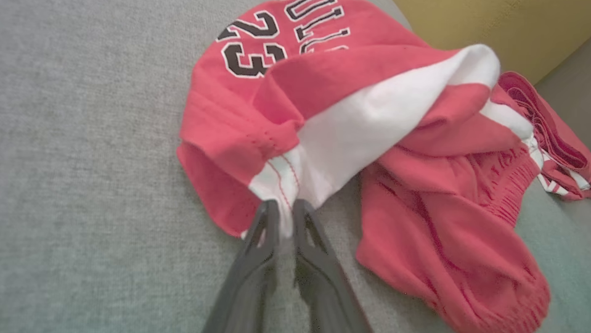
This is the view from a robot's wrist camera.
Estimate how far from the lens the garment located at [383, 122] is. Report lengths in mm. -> 114 millimeters, roughly.
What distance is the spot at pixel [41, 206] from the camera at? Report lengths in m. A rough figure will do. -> 0.09 meters, roughly.
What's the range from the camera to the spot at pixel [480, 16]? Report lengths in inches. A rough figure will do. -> Close to 25 inches.
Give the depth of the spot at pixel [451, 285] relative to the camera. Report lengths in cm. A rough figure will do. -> It's 11 centimeters away.
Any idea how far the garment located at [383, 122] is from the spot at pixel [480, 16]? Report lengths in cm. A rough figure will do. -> Just about 69 centimeters.
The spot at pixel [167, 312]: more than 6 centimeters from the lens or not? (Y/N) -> Y
